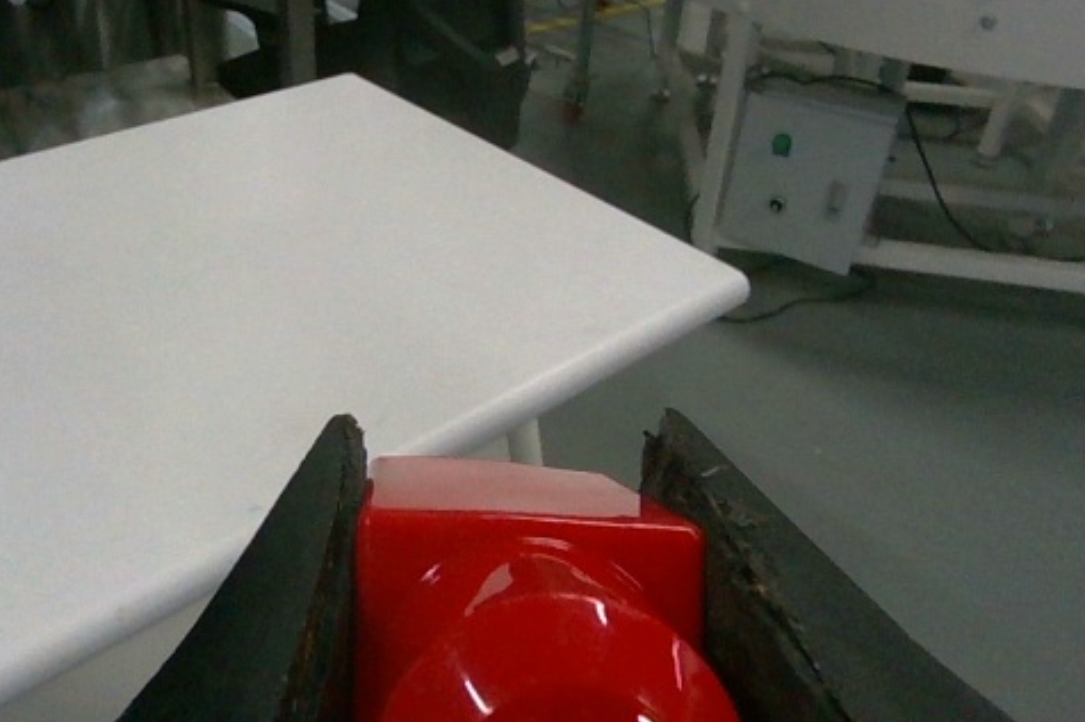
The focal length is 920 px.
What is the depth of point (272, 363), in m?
0.54
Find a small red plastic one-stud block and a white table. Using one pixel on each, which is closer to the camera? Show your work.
Small red plastic one-stud block: at (534, 636), depth ≈ 6.7 cm
White table: at (85, 340), depth ≈ 55.9 cm
Compare the depths: 6.7 < 55.9
Answer: small red plastic one-stud block
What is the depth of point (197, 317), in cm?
58.0
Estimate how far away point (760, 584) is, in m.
0.07
